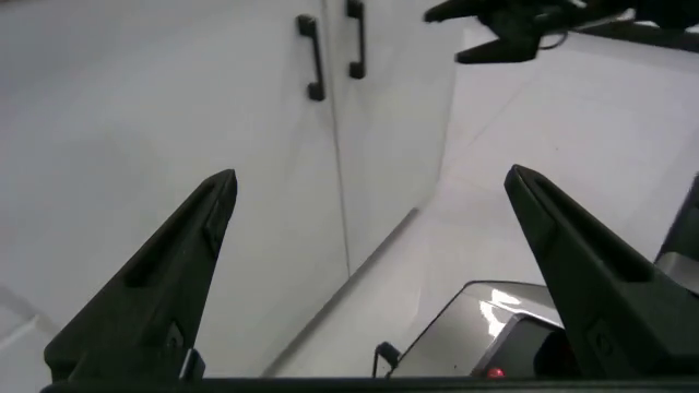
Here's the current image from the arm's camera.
**Question:** is the spot at (648, 79) further away than 100 inches from cam
**Answer:** No

**Question:** Judge whether the spot at (329, 217) lies more than 48 inches away from the camera.
**Answer:** No

**Question:** For this image, determine the depth of the spot at (471, 212). A rough figure will do. Reply in plain English.
**Answer:** Somewhere near 42 inches.

**Question:** In this photo, does the spot at (475, 161) lie less than 73 inches from the point the shot was taken from?
**Answer:** Yes

**Question:** For this image, determine the depth of the spot at (107, 337). A rough figure will do. Reply in plain English.
**Answer:** I'd estimate 3 inches.

**Question:** The spot at (215, 108) vs the spot at (284, 272), which is nearer the lens? Reply in plain English.
**Answer:** The spot at (215, 108) is nearer.

